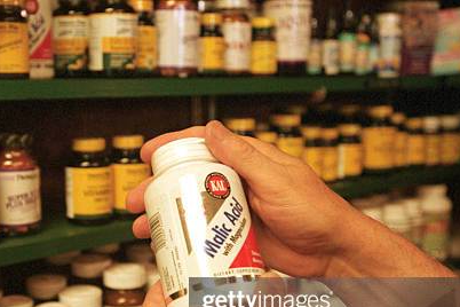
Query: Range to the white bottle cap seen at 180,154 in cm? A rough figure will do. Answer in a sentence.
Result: The range from the camera to the white bottle cap seen at 180,154 is 77cm.
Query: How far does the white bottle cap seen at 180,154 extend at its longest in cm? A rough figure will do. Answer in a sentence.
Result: Tip to tip, the white bottle cap seen at 180,154 measures about 4cm.
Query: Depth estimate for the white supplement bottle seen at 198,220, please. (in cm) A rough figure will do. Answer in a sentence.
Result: The z-distance from the camera to the white supplement bottle seen at 198,220 is 73cm.
